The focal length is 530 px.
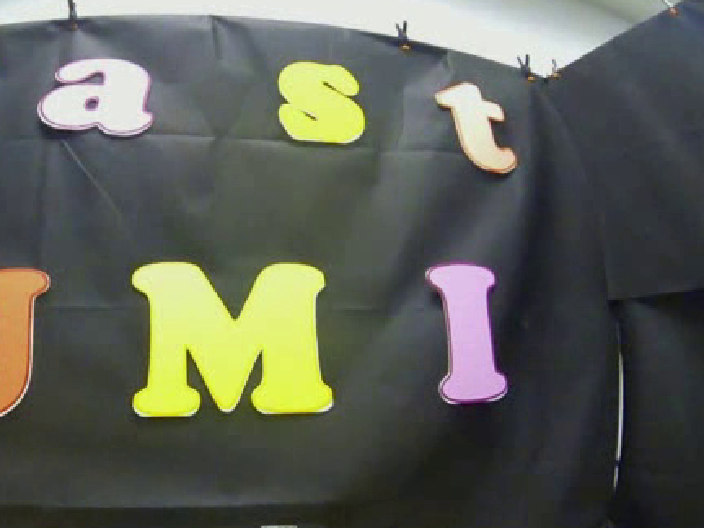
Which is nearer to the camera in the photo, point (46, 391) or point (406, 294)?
point (46, 391)

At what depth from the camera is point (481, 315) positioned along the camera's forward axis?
0.97 metres

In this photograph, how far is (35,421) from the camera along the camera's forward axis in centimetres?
66.5

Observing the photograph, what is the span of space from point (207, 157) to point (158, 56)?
30.2 centimetres

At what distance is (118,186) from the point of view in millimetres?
851

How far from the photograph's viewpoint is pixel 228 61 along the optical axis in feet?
3.37

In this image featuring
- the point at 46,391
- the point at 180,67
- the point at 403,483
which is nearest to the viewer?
the point at 46,391

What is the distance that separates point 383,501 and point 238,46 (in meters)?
1.06

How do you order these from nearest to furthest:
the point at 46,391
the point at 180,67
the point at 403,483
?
1. the point at 46,391
2. the point at 403,483
3. the point at 180,67

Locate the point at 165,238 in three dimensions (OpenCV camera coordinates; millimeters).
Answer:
(-315, -56, 860)

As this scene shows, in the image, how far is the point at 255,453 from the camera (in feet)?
2.56

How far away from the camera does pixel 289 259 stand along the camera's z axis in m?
0.92

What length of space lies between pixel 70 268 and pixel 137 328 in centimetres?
16.6

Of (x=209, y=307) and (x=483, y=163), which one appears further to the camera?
(x=483, y=163)

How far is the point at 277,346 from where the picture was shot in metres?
0.86

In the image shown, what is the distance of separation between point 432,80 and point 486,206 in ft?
1.17

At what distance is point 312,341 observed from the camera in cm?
88.2

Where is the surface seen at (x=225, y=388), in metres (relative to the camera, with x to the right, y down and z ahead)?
(-0.204, 0.231, 0.808)

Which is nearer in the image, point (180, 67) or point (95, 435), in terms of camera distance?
point (95, 435)

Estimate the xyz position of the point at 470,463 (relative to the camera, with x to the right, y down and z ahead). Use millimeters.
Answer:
(243, 392, 897)

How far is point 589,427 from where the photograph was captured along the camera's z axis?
3.120 feet

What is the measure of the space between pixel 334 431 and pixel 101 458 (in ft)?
1.28

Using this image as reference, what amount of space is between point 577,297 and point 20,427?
1.10 meters
